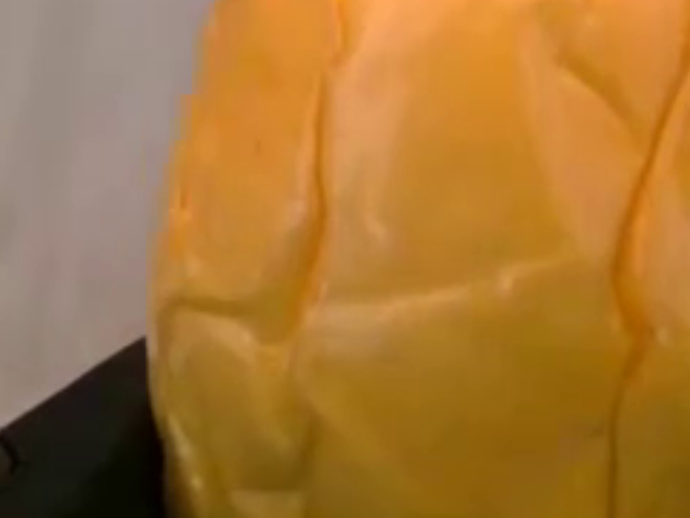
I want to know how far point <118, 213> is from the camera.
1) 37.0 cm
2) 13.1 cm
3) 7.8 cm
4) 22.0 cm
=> 4) 22.0 cm
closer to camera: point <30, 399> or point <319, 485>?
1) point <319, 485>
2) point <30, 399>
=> 1) point <319, 485>
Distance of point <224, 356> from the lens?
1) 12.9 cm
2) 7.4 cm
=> 2) 7.4 cm
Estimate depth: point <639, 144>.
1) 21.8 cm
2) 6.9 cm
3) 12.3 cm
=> 2) 6.9 cm
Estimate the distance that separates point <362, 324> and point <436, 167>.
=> 1.3 cm
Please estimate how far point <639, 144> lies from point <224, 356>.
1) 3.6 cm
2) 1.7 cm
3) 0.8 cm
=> 1) 3.6 cm
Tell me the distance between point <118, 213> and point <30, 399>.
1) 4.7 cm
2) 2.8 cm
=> 1) 4.7 cm
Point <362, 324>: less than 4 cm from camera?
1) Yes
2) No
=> 2) No
